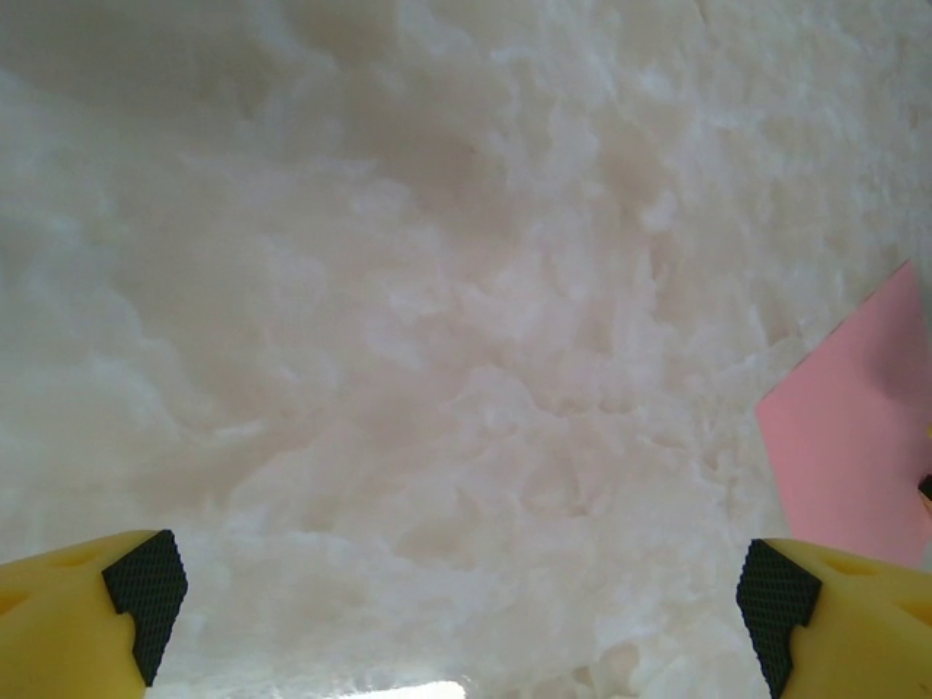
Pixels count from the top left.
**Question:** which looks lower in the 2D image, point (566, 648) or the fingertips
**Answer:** Point (566, 648).

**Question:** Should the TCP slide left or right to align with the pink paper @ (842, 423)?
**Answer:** Right.

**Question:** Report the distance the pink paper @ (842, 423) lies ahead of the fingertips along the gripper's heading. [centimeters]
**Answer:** About 22.2 cm.

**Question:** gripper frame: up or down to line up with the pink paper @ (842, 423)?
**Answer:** Down.

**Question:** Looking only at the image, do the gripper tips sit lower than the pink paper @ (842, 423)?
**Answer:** Yes.

